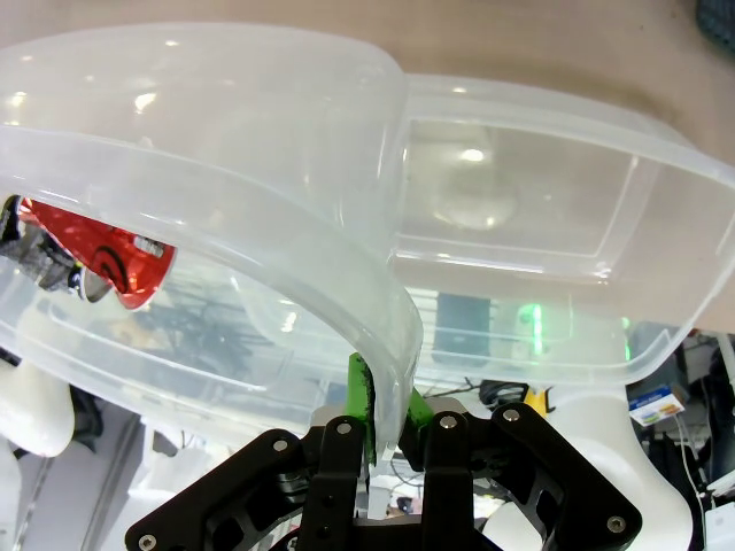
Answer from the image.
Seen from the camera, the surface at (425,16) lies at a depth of 222 mm.
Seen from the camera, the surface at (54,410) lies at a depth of 458 mm.
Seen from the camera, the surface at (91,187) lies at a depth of 90 mm.
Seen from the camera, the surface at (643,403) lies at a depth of 1224 mm.
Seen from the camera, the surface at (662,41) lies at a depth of 190 mm.
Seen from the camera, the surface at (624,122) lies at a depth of 227 mm.
